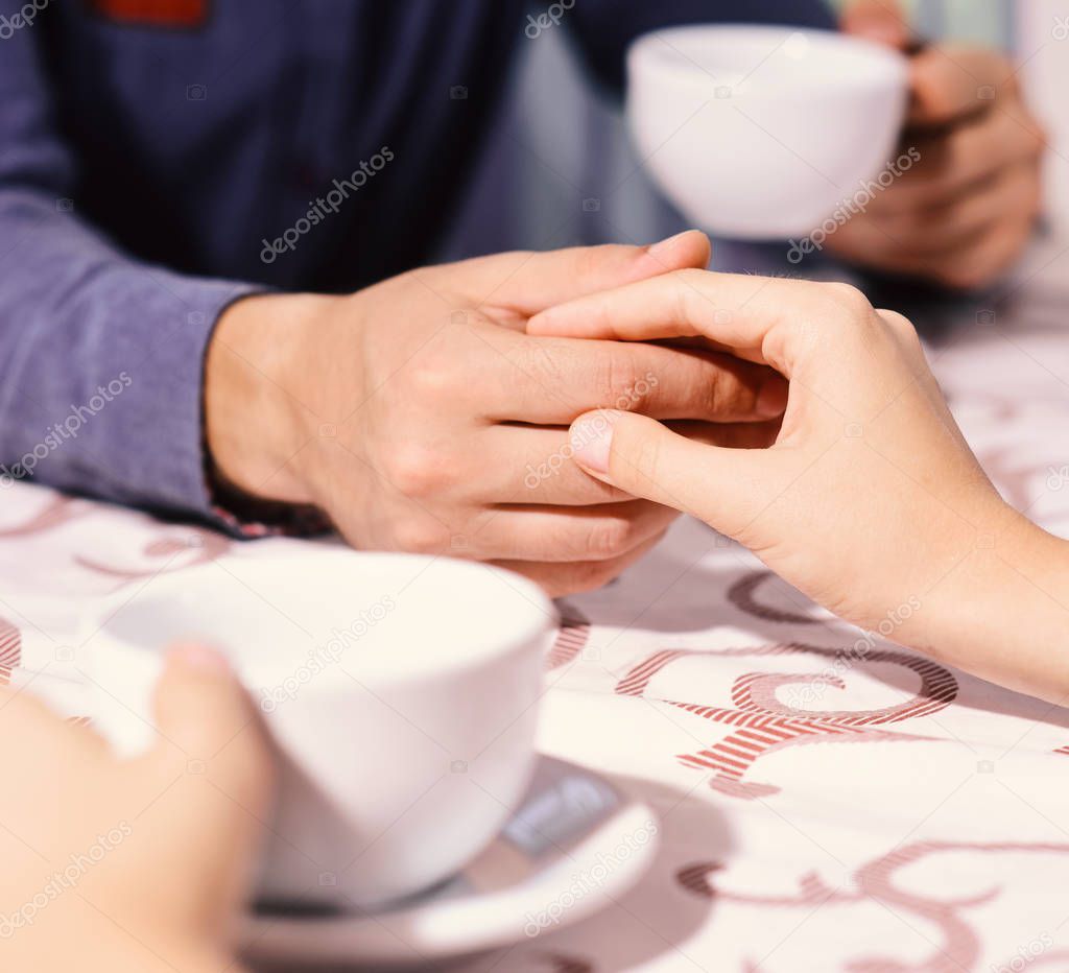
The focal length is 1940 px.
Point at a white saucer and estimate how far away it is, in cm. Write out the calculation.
Location: (495, 888)
Endpoints: (252, 959), (656, 819)
Size in pixels = sqrt((656 - 252)^2 + (959 - 819)^2) = 428 px
Actual size: about 9.5 cm
Distance from the camera = focal length * actual size / size in pixels = 1940 * 9.5 / 428 = 43.1 cm
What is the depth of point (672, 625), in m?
0.60
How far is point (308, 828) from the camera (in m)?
0.42
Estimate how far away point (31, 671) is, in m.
0.54
